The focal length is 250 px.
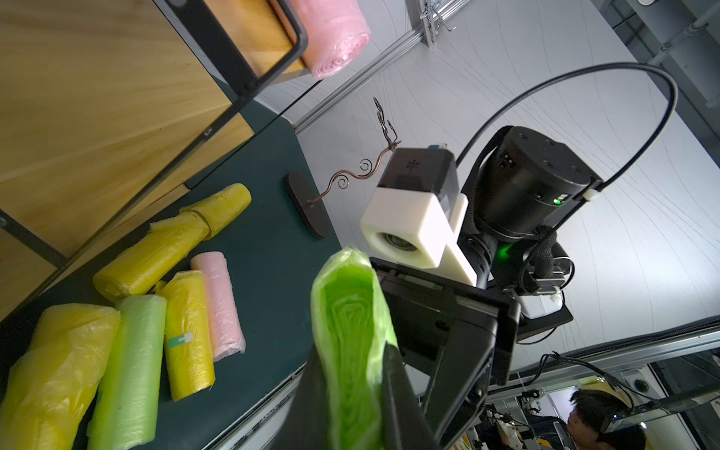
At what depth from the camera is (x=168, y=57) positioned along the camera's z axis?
1.004 feet

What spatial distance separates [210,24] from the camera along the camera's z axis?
3.64 inches

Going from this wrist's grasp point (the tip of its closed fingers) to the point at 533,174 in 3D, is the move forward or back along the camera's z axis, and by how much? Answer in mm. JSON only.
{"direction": "forward", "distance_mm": 73}

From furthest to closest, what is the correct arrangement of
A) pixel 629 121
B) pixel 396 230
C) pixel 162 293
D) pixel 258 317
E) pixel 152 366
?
1. pixel 629 121
2. pixel 258 317
3. pixel 162 293
4. pixel 152 366
5. pixel 396 230

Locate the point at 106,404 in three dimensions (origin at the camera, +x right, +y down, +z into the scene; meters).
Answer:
(-0.239, 0.168, 0.241)

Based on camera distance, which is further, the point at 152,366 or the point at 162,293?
the point at 162,293

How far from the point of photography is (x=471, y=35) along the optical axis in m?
0.793

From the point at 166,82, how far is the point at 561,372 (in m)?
0.967

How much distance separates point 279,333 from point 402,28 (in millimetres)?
905

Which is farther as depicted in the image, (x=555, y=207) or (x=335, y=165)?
(x=335, y=165)

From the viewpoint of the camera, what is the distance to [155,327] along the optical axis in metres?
0.290

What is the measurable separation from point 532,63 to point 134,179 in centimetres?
94.0

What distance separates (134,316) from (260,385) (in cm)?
22.5

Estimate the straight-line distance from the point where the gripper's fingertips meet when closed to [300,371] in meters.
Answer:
0.477

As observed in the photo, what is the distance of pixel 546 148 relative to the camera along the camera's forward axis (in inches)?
7.04

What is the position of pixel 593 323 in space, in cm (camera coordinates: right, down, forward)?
(60.2, 25.1, 63.7)

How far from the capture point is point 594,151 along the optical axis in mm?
652

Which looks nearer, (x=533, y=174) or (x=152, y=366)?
(x=533, y=174)

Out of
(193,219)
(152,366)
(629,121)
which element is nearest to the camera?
(152,366)

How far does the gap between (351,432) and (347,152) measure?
0.934 m

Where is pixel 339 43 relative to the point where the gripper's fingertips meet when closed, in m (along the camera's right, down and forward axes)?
(-0.010, -0.148, 0.055)

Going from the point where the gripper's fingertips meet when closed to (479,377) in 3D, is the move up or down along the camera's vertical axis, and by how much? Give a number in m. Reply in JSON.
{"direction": "down", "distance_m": 0.027}

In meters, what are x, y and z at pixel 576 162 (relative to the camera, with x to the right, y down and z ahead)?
(0.157, -0.036, 0.179)

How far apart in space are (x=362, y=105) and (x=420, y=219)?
0.926 metres

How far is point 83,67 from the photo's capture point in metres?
0.214

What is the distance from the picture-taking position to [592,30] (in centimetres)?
66.5

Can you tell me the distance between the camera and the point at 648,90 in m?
0.614
